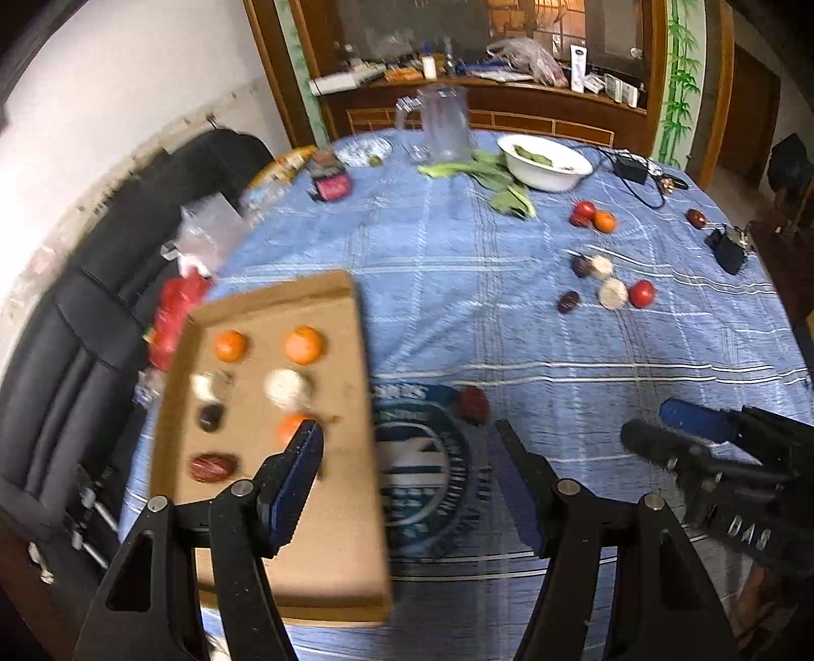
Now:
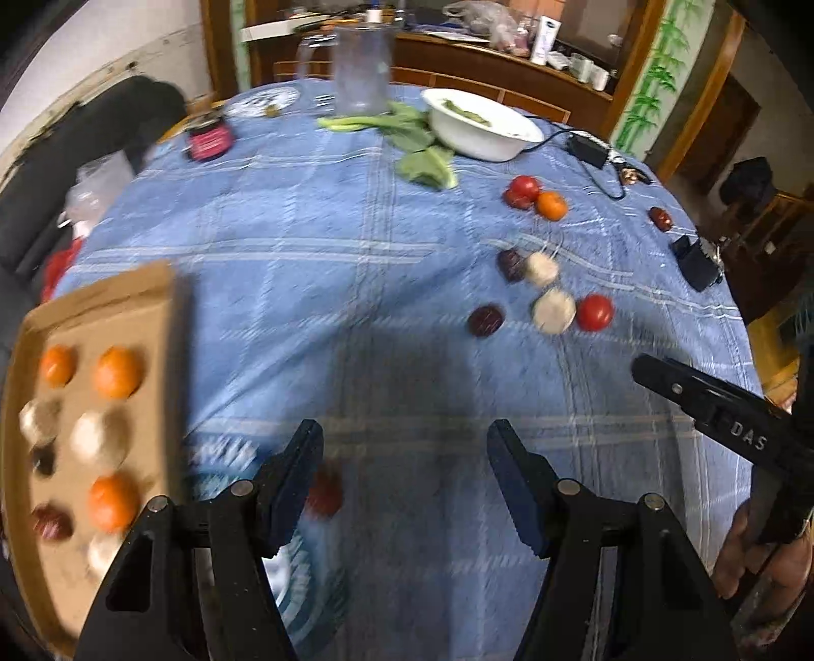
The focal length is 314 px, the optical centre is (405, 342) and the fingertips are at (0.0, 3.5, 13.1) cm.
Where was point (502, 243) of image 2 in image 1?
[572, 253]
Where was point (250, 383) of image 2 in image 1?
[416, 348]
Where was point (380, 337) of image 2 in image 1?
[502, 316]
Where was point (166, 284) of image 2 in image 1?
[347, 286]
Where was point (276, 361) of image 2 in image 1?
[434, 333]
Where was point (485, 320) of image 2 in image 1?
[567, 302]
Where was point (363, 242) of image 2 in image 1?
[480, 257]
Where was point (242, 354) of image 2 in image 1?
[408, 330]
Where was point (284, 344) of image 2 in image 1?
[438, 323]
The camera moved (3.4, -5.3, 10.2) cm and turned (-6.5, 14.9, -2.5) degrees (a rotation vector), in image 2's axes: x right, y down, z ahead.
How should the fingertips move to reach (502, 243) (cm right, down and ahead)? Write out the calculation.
Match in image 1: (572, 253)
Lens distortion: too large to triangulate
Estimated depth: about 22.8 cm
Right of the camera: about 7.5 cm
Down from the camera: about -7.7 cm
From the fingertips = (right, down, depth) - fingertips = (7.5, -7.7, 22.8) - (0.0, 3.5, 13.1) = (7.5, -11.2, 9.7) cm
Between the fingers? no
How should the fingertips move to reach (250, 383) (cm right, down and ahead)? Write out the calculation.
Match in image 1: (416, 348)
Lens distortion: too large to triangulate
Estimated depth: about 17.1 cm
Right of the camera: about -9.3 cm
Down from the camera: about 2.5 cm
From the fingertips = (right, down, depth) - fingertips = (-9.3, 2.5, 17.1) - (0.0, 3.5, 13.1) = (-9.3, -1.0, 4.0) cm
Between the fingers? no
